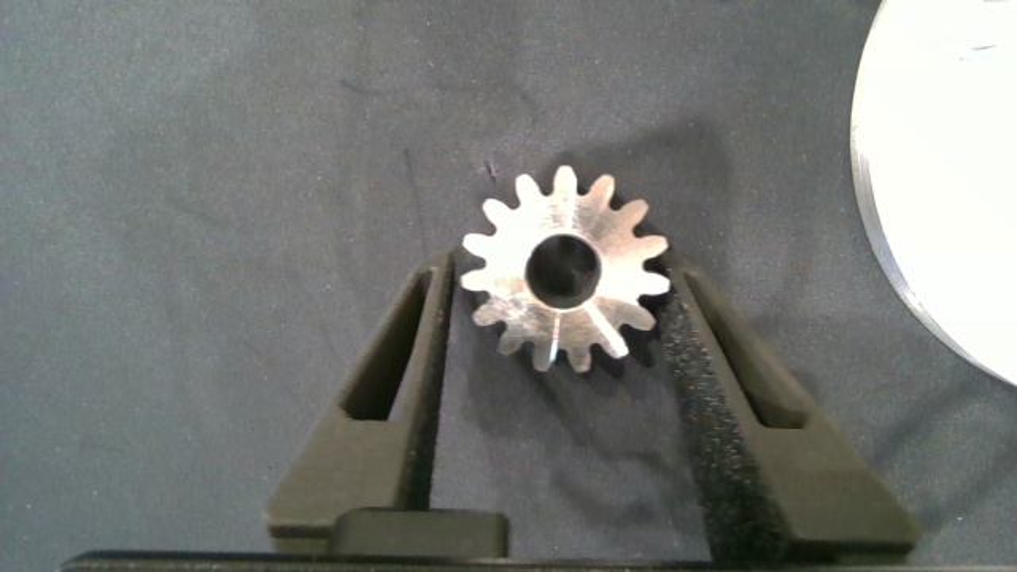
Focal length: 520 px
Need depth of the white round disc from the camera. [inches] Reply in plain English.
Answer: The white round disc sits about 4.3 in away.
